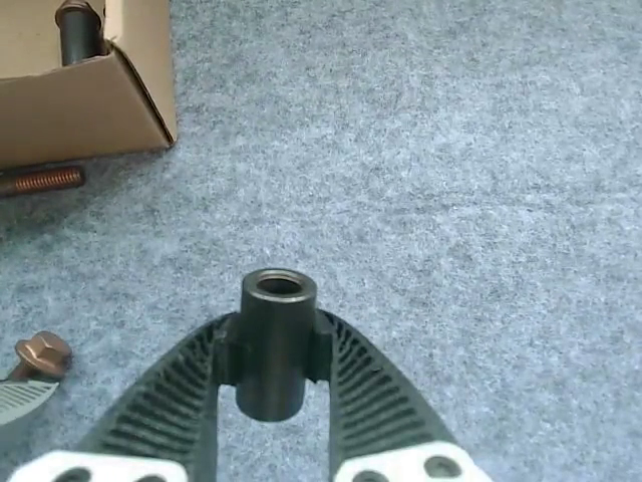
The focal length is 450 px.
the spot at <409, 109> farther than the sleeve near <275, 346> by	0.114 meters.
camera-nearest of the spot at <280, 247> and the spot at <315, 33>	The spot at <280, 247>.
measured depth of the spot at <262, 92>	0.223 meters.
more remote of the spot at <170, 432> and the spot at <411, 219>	The spot at <411, 219>.
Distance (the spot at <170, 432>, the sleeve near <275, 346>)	0.031 meters.
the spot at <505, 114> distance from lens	0.219 meters.
